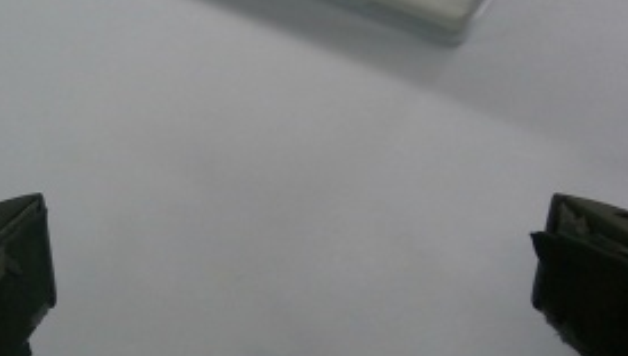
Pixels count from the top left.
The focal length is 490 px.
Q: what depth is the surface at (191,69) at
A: Roughly 9.1 inches
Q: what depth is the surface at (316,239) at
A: Roughly 7.1 inches
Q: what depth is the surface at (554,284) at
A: Roughly 3.5 inches
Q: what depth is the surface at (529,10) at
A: Roughly 11.7 inches
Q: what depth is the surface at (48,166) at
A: Roughly 7.2 inches
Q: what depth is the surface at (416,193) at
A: Roughly 7.9 inches
